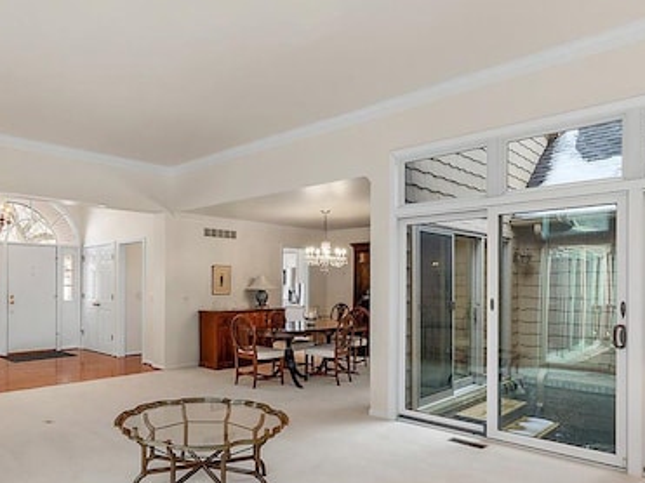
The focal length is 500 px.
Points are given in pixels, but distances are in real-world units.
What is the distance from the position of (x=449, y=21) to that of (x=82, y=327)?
334 inches

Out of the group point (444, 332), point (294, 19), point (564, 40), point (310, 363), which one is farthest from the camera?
point (310, 363)

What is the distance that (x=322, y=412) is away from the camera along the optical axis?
496 cm

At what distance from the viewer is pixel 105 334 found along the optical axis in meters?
8.67

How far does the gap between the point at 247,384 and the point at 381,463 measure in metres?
2.96

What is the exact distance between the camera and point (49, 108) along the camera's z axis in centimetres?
453

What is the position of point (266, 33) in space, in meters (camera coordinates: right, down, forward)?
(-0.40, -1.39, 3.50)

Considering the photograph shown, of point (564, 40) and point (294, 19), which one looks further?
point (564, 40)

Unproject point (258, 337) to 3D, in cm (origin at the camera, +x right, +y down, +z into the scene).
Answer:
(-90, 133, 676)

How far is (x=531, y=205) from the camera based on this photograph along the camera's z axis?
14.1 feet

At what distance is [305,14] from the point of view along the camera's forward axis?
10.9ft

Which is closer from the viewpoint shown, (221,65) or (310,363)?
(221,65)

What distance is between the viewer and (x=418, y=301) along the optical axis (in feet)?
16.1

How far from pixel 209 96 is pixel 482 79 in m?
2.27

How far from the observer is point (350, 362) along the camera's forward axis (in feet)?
24.9

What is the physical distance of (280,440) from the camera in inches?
157

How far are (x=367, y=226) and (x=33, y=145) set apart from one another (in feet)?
19.5

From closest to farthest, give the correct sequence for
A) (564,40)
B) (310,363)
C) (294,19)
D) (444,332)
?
1. (294,19)
2. (564,40)
3. (444,332)
4. (310,363)

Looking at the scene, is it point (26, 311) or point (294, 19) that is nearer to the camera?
point (294, 19)

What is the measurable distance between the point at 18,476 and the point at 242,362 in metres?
4.63

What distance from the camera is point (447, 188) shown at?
15.7 feet

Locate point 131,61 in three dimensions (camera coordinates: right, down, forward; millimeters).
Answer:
(-1457, -1355, 3728)

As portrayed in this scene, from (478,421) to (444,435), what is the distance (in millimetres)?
352
